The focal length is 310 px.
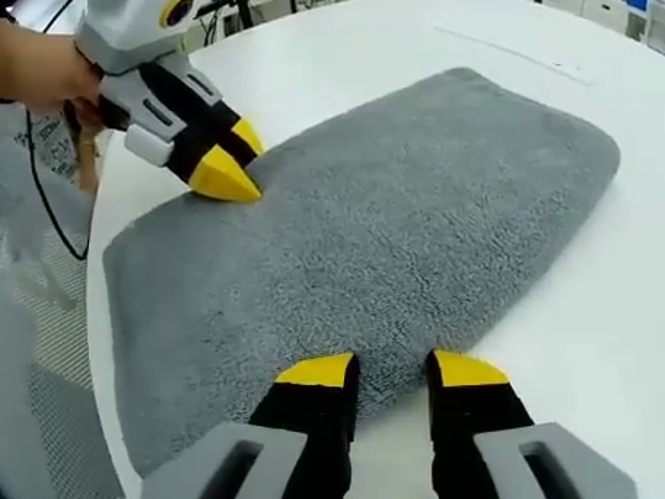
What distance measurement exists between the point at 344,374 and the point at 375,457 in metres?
0.051

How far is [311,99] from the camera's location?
293mm

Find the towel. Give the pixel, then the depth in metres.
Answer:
(368, 228), 0.159 metres

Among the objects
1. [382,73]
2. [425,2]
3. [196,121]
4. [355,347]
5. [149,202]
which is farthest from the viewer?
[425,2]

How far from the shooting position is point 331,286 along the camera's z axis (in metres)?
0.145

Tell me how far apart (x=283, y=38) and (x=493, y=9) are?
50.5 centimetres

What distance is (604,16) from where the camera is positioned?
3.496 ft

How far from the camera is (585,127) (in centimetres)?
16.5

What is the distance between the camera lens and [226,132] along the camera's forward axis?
20.5 centimetres

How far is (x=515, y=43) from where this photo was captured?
1.104ft

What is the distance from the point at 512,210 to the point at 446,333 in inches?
3.02

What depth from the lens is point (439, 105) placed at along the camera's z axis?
0.218 metres

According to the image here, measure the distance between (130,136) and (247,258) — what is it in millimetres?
102

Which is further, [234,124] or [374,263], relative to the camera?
[234,124]

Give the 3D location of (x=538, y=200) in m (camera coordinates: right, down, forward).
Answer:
(0.113, -0.025, 0.142)

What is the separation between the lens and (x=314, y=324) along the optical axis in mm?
136

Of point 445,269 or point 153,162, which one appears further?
point 153,162

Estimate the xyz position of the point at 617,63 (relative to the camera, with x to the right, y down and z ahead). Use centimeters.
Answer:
(47.3, -31.0, 27.9)
